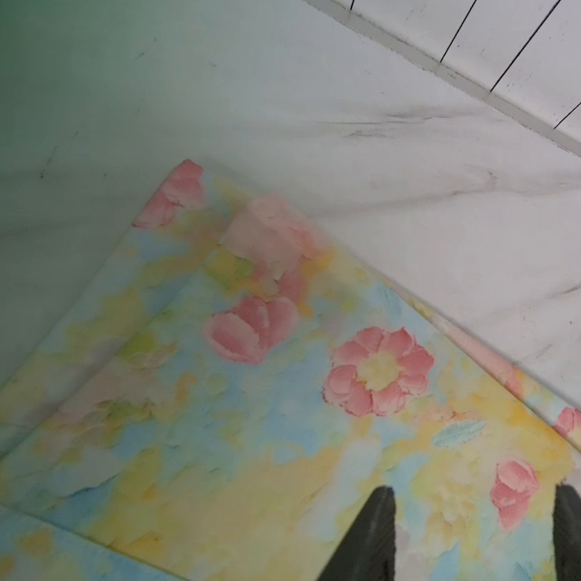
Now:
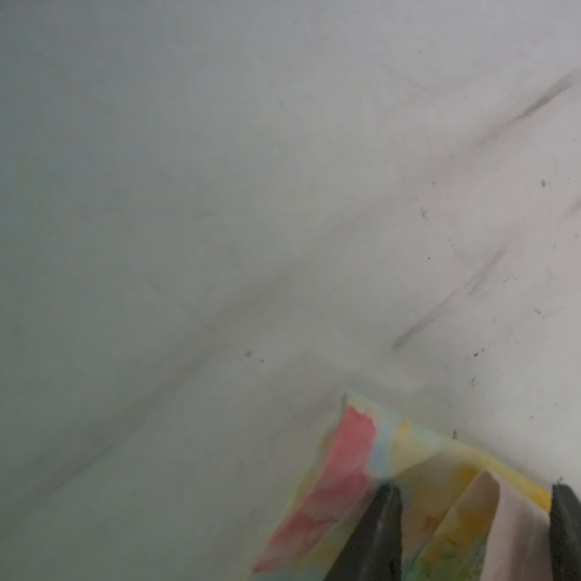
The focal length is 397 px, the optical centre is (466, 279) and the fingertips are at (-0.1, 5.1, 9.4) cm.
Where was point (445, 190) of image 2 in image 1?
[533, 311]
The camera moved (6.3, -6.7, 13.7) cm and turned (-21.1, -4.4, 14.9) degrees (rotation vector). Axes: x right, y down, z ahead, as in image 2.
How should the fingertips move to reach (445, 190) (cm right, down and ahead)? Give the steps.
In image 1: (533, 311)
Lens distortion: small
With the camera's turn undone = (533, 311) rotated by (21.1, 4.4, -14.9) degrees = (555, 138)
Parallax in x = 555 - 445 = 110 px
Pixels from centre = 555 - 466 = 89 px
Depth = (focal length × move right - pixels from centre × move ahead) / parallax = (397 × 6.3 - 89 × 13.7) / 110 = (2501.1 - 1219.3) / 110 = 1281.8 / 110 = 11.7 cm
Right of the camera ≈ -0.6 cm
Down from the camera ≈ -2.4 cm
Offset = (right, down, depth) - fingertips = (-0.6, -2.4, 11.7) - (-0.1, 5.1, 9.4) = (-0.5, -7.5, 2.3) cm
Between the fingers? no
